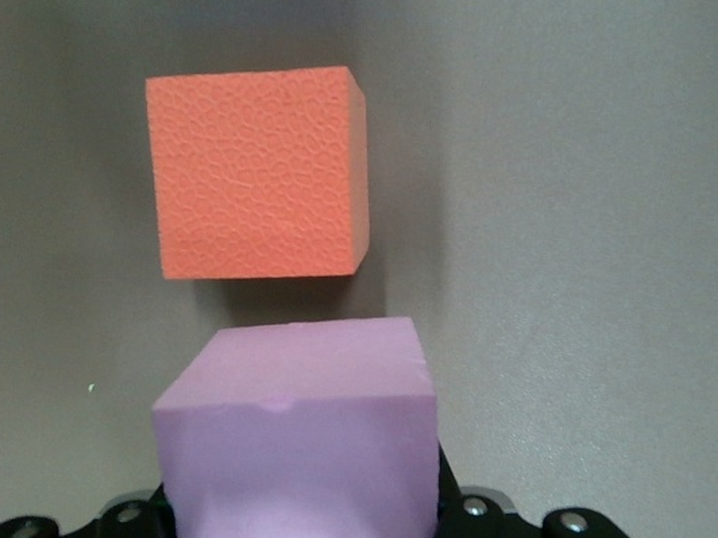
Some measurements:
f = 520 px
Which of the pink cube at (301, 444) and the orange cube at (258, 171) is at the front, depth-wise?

pink cube

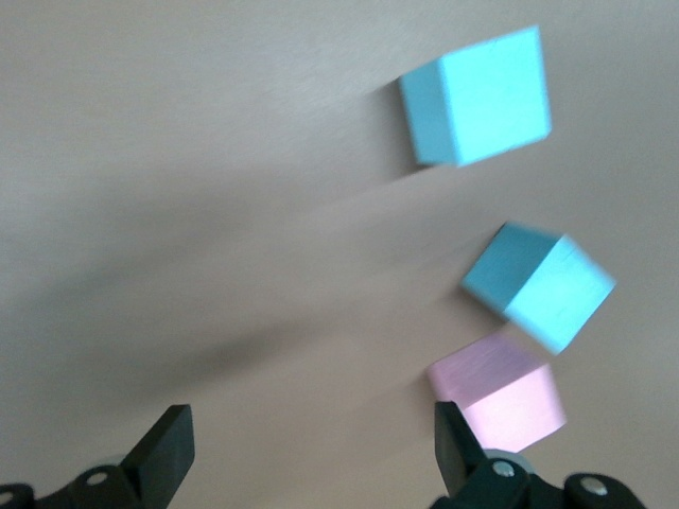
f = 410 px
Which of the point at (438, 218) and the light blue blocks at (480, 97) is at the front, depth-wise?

light blue blocks at (480, 97)

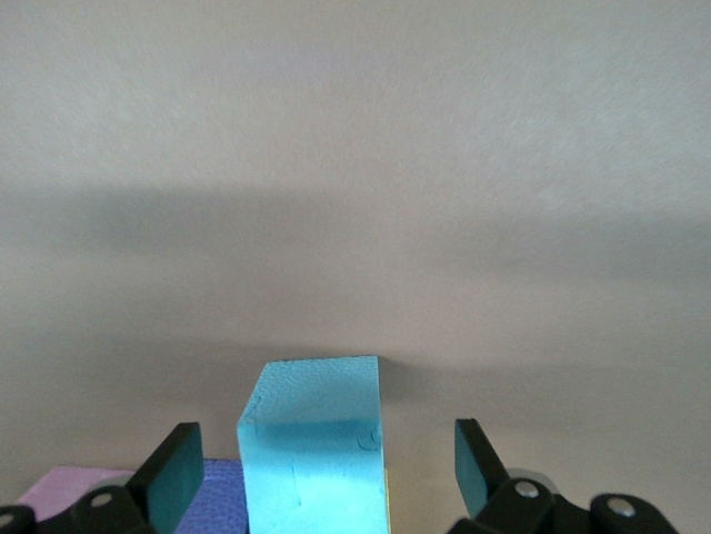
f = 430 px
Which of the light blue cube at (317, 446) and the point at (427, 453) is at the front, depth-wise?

light blue cube at (317, 446)

